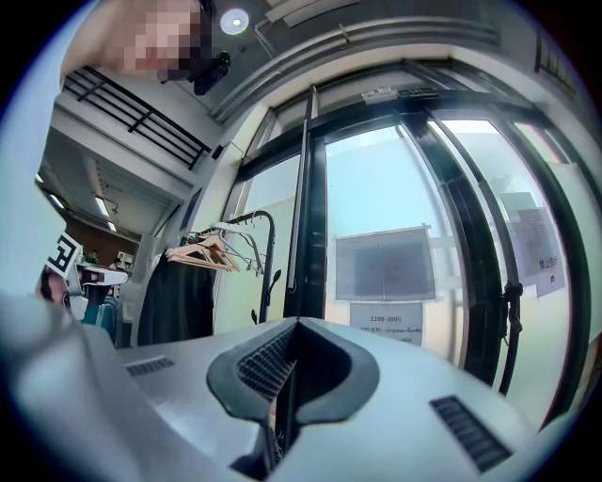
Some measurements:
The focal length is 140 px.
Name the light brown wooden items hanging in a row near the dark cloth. Clothes hangers
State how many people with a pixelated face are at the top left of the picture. There is one person with a pixelated face.
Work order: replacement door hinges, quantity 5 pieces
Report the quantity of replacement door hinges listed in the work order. The work order lists 5 pieces.
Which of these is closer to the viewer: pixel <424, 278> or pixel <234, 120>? Pixel <424, 278>.
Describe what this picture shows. A fisheye view from a gripper shows a room with dark-framed glass doors, a clothes rail with hangers and dark garments, and a person with a blurred face at the upper left.
